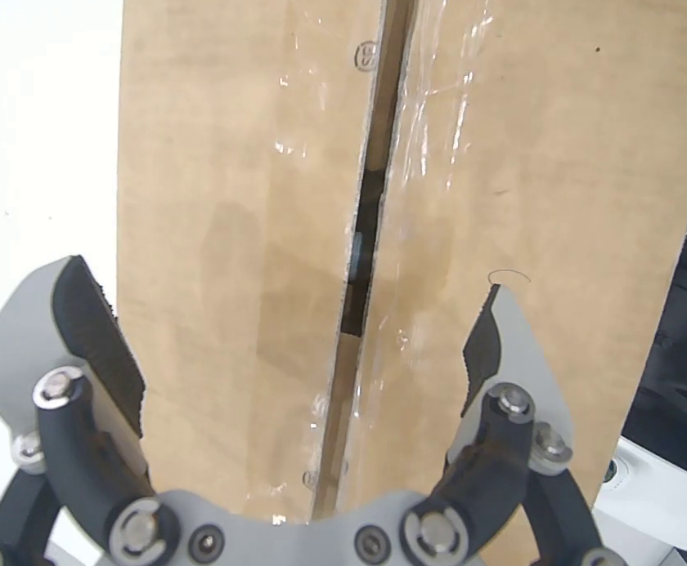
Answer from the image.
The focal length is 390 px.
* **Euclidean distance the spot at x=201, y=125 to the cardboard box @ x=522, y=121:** 13 cm
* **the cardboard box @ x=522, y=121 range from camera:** 15 cm
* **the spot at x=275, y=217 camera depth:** 17 cm
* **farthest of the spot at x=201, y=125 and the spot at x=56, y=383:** The spot at x=201, y=125
